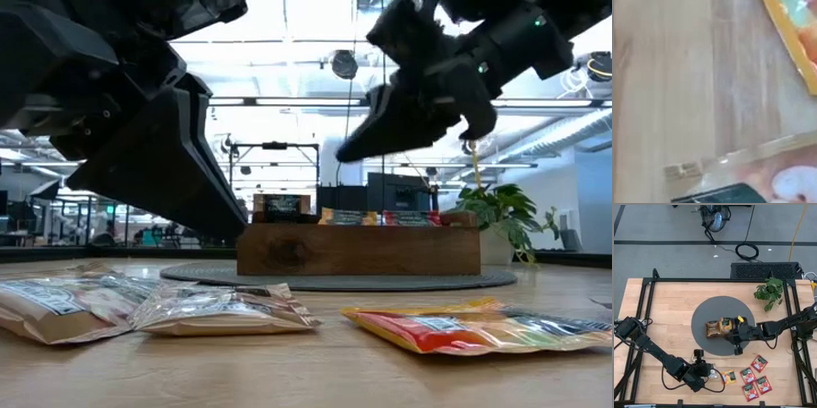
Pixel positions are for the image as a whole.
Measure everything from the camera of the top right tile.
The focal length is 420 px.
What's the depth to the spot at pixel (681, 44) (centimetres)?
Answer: Roughly 16.4 cm.
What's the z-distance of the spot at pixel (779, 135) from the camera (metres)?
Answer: Roughly 0.140 m from the viewpoint.
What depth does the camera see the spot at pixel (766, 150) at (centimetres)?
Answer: Maybe 13.9 cm.
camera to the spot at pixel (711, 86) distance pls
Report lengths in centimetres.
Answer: The camera is 15.3 cm from the spot at pixel (711, 86).
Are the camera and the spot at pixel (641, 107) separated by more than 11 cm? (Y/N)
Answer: Y.
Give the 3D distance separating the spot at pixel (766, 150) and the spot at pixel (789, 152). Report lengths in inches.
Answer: approx 0.3 in
